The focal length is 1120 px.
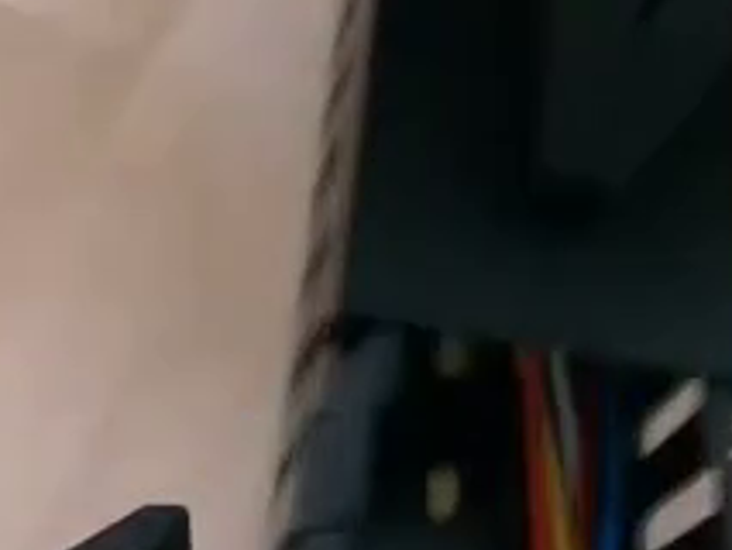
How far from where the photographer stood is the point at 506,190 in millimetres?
130

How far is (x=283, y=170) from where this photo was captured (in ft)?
0.595

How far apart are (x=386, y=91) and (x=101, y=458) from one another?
0.064m

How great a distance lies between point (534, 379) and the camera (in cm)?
15.0

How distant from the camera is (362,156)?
0.129 meters

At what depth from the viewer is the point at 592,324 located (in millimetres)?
124

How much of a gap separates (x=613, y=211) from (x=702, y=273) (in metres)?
0.013

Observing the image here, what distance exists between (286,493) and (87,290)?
0.042 m

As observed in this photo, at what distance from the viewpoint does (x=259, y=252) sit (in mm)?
173

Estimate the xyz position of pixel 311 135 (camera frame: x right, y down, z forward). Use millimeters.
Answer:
(-9, -22, 186)

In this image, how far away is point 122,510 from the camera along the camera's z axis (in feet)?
0.490

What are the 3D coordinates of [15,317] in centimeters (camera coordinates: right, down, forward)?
(-5.0, 0.6, 16.0)

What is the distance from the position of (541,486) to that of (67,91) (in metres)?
0.097

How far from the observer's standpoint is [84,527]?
14.7 cm

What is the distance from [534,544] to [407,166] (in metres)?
0.055

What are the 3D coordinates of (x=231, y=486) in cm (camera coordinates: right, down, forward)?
(-1.9, 3.0, 15.4)

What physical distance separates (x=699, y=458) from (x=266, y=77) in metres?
0.100

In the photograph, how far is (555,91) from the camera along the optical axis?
0.399ft
